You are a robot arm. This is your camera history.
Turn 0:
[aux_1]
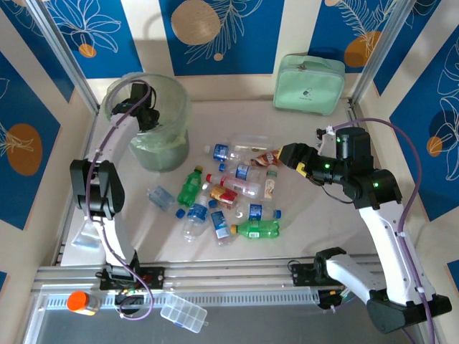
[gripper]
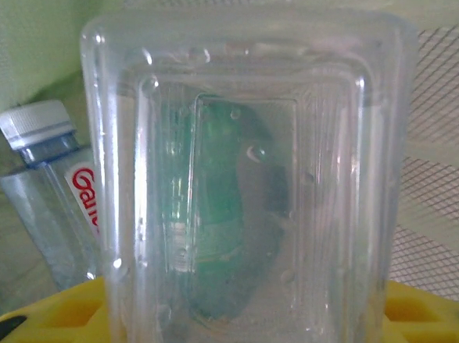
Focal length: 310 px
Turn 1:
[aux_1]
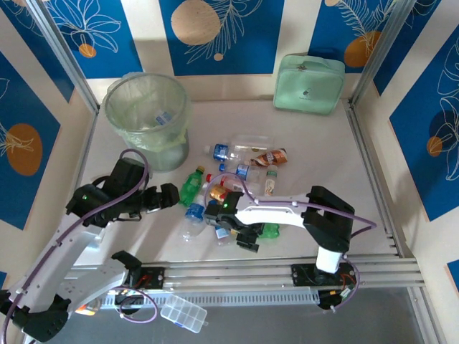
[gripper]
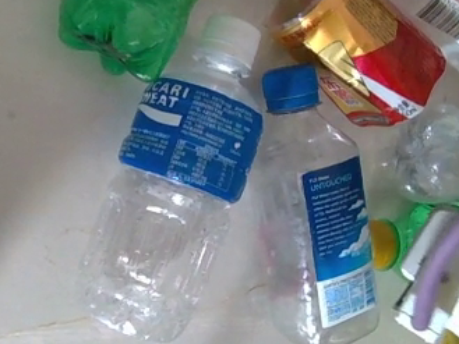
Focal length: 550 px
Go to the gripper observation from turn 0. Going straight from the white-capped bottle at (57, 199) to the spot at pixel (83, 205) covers 1.3 centimeters.
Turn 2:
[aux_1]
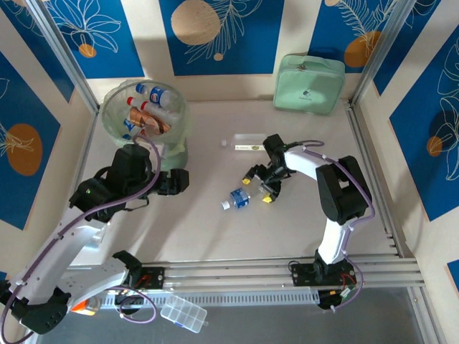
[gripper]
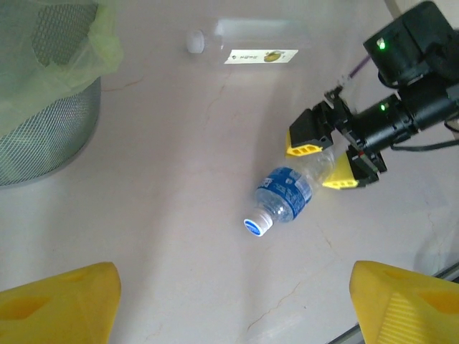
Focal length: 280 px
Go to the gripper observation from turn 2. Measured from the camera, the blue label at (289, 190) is 35.3 centimeters away.
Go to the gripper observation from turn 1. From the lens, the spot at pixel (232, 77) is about 27.5 centimeters away.
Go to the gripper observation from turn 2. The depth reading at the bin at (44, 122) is 21.6 centimeters.
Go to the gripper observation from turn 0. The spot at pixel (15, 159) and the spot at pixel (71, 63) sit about 6.8 centimeters from each other.
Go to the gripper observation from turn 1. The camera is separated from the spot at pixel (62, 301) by 29.0 centimeters.
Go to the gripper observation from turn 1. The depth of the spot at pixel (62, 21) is 24.1 centimeters.
